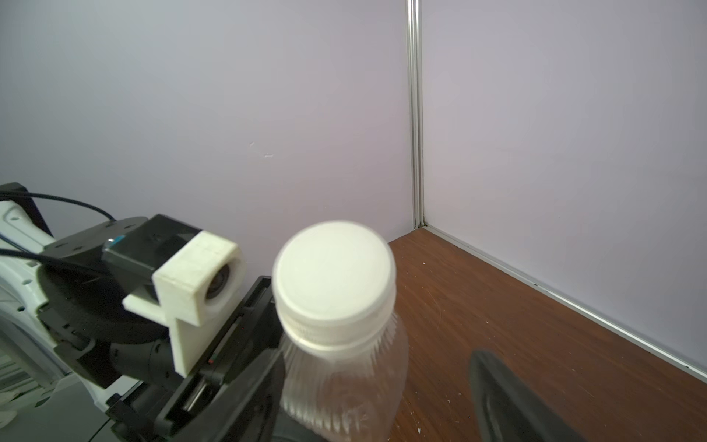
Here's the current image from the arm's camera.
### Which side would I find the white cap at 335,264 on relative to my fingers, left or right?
Left, as far as I can tell.

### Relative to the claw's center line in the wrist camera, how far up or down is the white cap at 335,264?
You need 40 mm up.

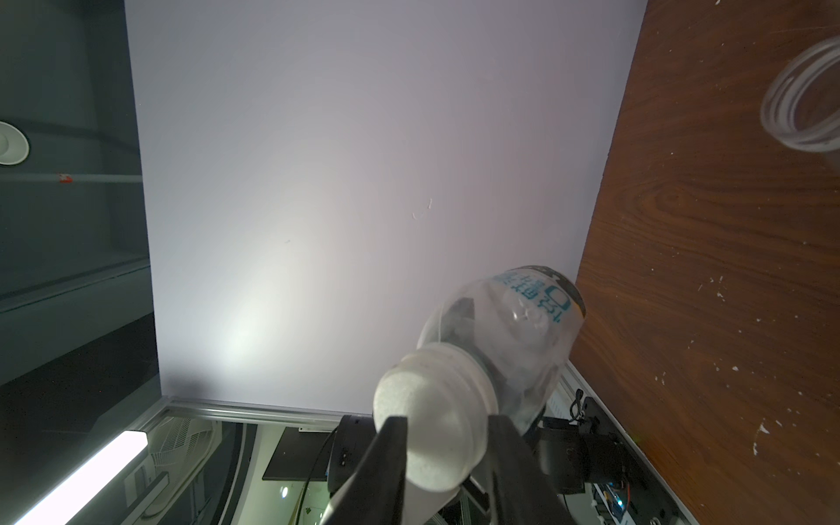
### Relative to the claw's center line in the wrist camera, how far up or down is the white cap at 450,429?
You need 7 mm up.

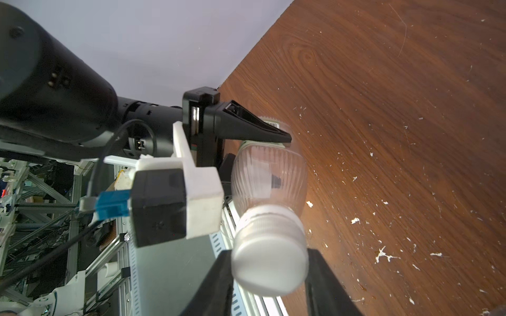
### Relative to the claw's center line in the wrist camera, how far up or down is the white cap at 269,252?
You need 16 mm up.

